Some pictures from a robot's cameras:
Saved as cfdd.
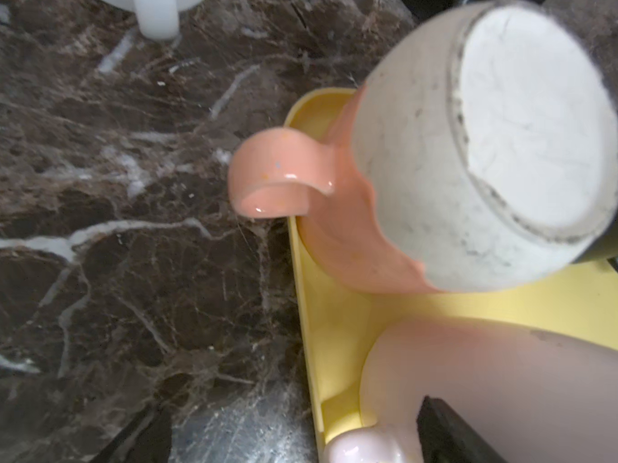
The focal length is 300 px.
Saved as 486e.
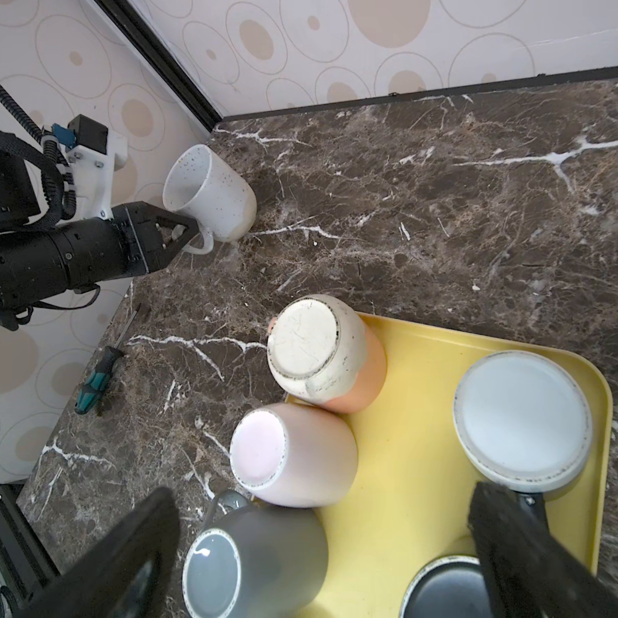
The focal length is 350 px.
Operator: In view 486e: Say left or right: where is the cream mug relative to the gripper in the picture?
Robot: left
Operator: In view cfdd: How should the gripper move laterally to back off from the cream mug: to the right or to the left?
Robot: left
